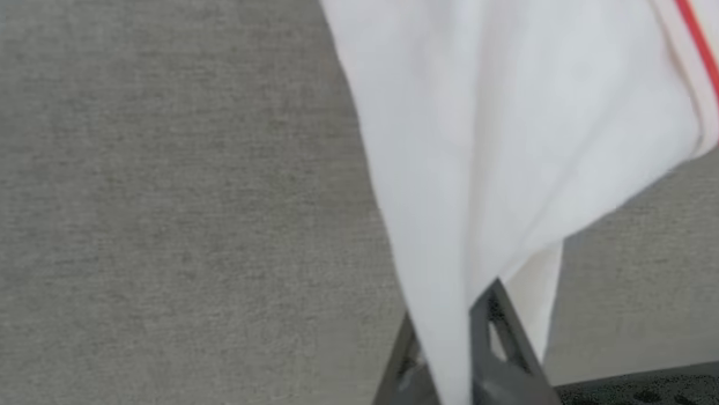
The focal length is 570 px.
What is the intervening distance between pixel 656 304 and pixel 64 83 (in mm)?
180

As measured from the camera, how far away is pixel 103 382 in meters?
0.179

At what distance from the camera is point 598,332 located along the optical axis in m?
0.173

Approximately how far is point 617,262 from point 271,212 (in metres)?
0.105

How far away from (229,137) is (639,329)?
0.456ft

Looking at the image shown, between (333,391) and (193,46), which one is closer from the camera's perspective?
(193,46)

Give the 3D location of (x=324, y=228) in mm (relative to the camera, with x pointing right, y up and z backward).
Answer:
(-9, -7, -163)

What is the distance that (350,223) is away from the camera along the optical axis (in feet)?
0.532

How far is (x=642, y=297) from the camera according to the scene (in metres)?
0.169

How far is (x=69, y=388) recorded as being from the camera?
0.589 feet

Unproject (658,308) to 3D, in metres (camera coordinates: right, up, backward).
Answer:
(0.097, -0.035, -0.170)

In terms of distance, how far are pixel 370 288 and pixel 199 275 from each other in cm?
4.7

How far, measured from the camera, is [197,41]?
14.9cm

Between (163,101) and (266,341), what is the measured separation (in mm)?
73

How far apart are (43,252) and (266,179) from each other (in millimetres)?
62

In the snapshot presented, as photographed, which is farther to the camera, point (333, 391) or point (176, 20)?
point (333, 391)

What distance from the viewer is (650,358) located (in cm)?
17.7

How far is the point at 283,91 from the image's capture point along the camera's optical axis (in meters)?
0.152

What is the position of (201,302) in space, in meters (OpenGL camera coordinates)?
(-0.044, -0.028, -0.170)

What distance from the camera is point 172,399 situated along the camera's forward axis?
0.181 meters
